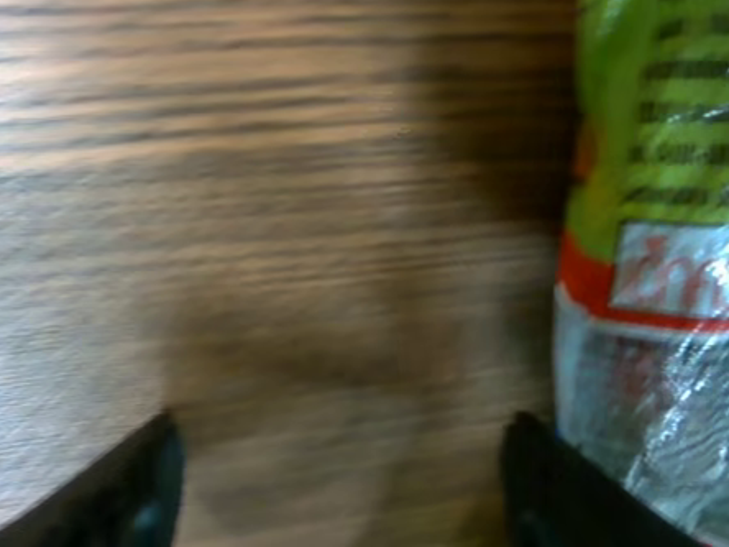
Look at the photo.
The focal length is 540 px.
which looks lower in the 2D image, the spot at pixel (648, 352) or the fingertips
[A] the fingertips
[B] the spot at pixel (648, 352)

A

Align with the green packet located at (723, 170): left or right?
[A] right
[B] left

A

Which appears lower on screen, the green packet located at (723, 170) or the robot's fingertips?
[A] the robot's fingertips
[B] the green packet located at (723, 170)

A

